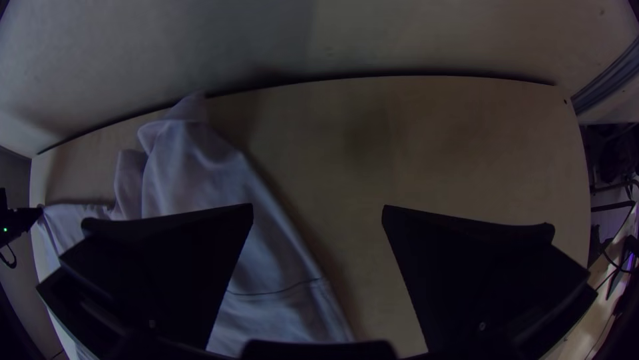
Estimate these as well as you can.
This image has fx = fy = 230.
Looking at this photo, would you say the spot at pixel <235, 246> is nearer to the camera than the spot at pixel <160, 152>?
yes

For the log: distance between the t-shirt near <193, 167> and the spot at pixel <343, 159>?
4.3 inches

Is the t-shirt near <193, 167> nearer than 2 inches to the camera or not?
no

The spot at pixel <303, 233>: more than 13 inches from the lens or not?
no

